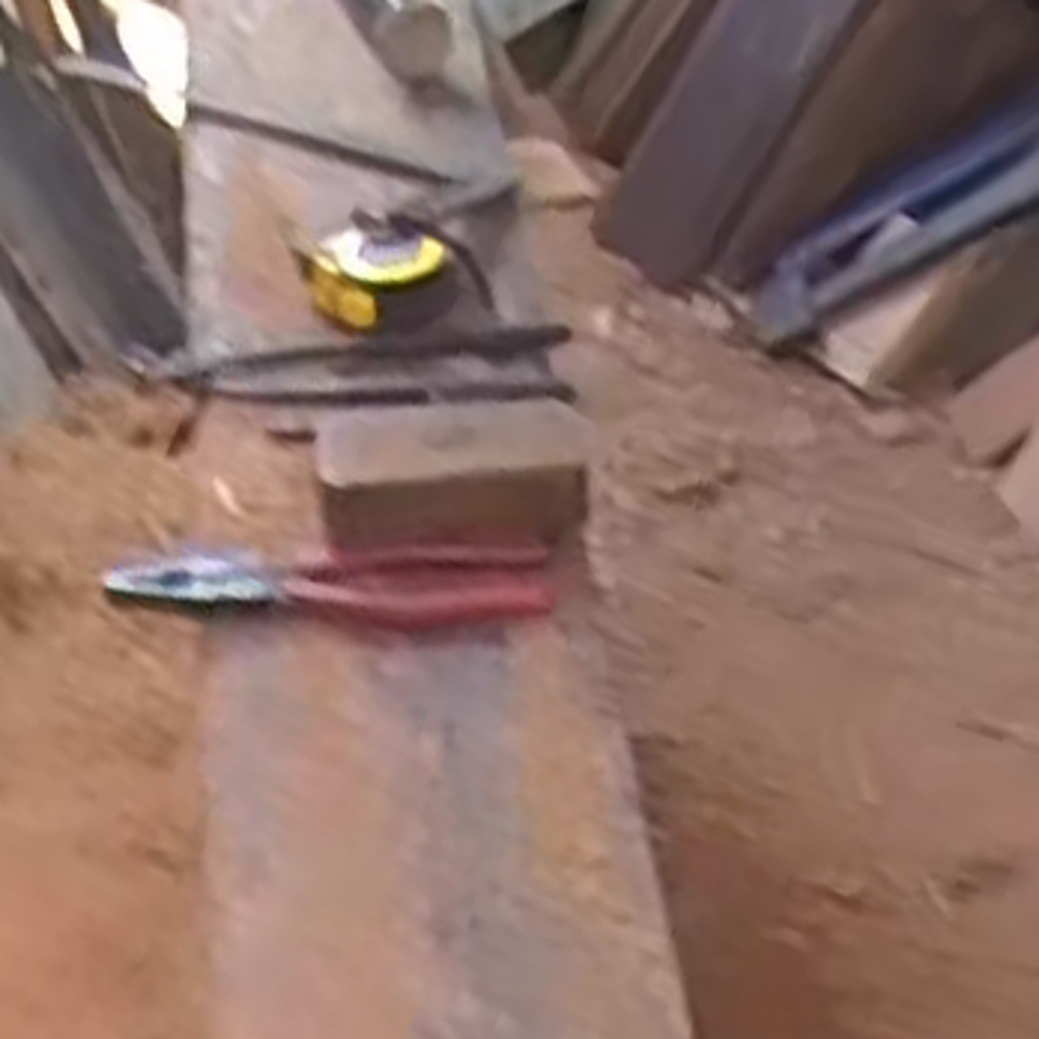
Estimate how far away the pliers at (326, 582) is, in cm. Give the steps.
Edges: (101, 585), (554, 588)
Real size parallel to the image plane: about 20.9 cm
Size in pixels = sqrt((554 - 101)^2 + (588 - 585)^2) = 453 px
Focal length: about 2050 px
Distance from the camera = focal length * real size / size in pixels = 2050 * 20.9 / 453 = 94.6 cm
